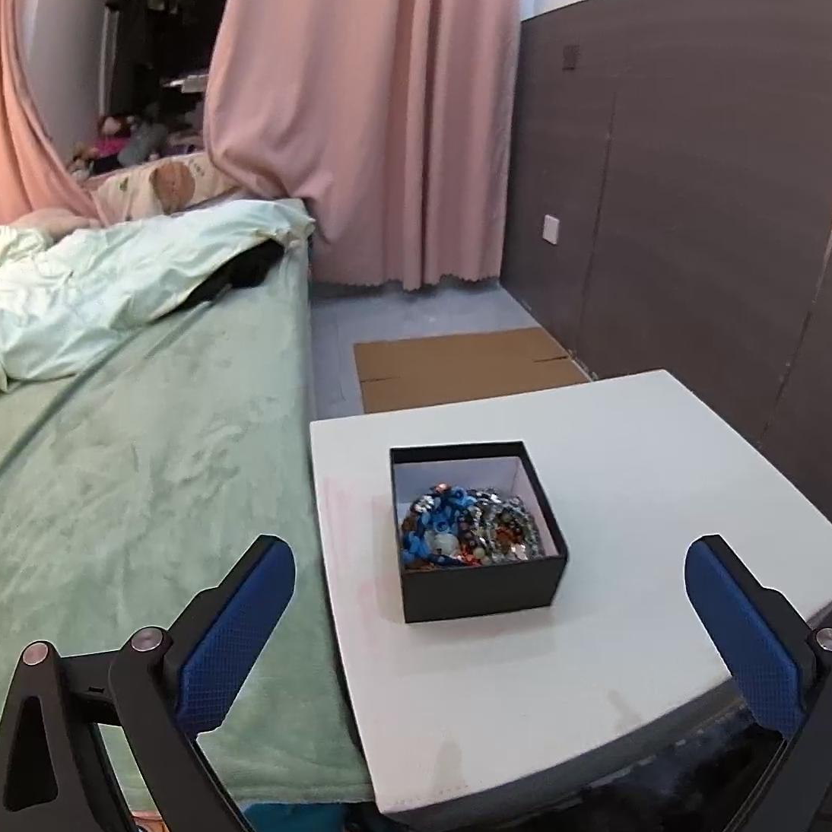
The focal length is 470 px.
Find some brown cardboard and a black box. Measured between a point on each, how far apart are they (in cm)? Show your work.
Brown cardboard: at (464, 365), depth ≈ 147.2 cm
Black box: at (455, 592), depth ≈ 27.4 cm
Gap in the image plane ≈ 23.8 cm
Depth gap = 147.2 − 27.4 = 119.8 cm
Straight-line distance = √(gap in the image plane² + depth gap²) = √(23.8² + 119.8²) = 122.1 cm
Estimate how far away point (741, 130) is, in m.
0.73
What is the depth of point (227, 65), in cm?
108.1
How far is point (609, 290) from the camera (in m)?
1.29
